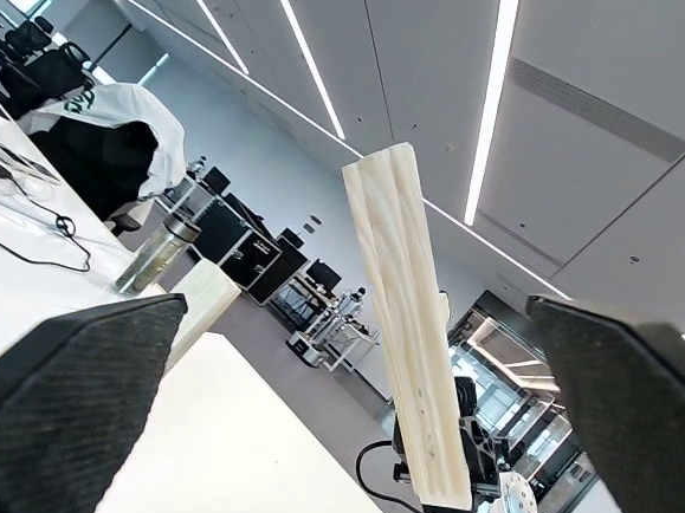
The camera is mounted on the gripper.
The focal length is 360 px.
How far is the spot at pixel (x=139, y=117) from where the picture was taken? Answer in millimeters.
The depth is 1671 mm.
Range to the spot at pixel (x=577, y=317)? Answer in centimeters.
The spot at pixel (x=577, y=317) sits about 7.1 cm away.
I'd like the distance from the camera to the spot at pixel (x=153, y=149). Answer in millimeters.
1745 mm, roughly.
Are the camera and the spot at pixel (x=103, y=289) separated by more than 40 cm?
Yes.
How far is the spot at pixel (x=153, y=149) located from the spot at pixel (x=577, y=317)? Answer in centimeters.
Roughly 198.2 cm in a straight line.
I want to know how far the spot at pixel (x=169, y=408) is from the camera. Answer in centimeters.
Roughly 49.2 cm.
